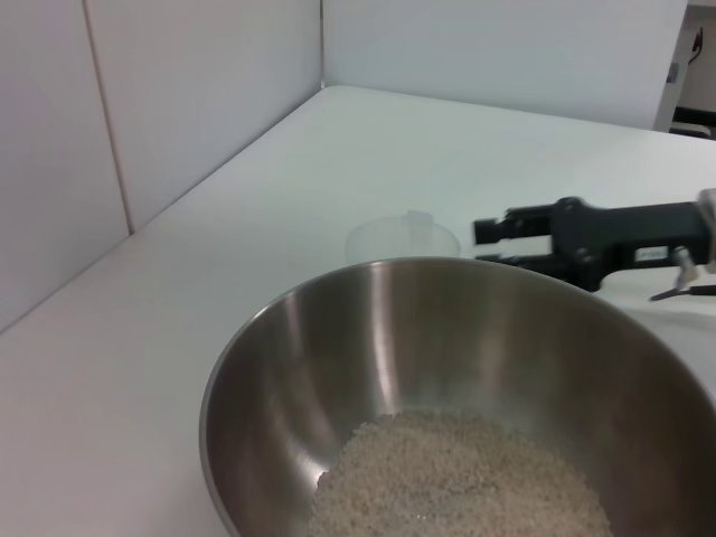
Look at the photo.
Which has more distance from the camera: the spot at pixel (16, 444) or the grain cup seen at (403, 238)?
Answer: The grain cup seen at (403, 238).
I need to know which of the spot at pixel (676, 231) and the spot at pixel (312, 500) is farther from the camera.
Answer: That's the spot at pixel (676, 231).
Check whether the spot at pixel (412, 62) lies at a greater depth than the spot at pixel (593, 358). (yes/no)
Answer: yes
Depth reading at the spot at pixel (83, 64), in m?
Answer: 0.474 m or so.
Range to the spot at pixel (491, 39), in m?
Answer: Its depth is about 0.766 m.
